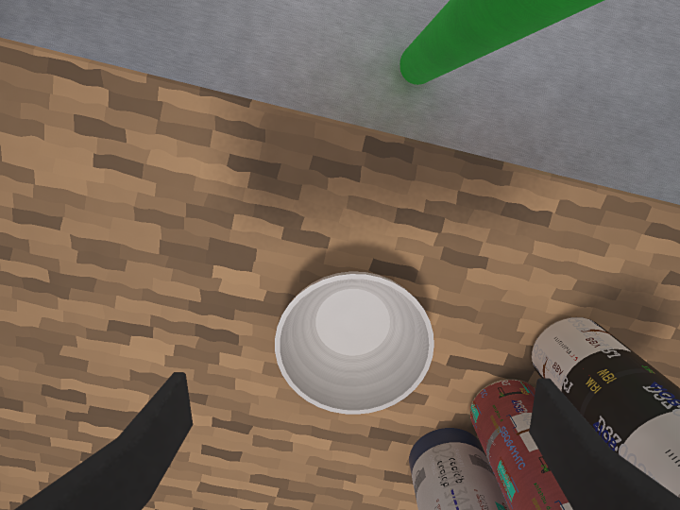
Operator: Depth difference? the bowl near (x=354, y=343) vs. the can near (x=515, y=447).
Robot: 4.3 cm.
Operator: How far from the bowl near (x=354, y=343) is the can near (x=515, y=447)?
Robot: 11.5 cm.
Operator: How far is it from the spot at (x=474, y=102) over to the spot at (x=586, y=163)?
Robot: 32.9 cm.
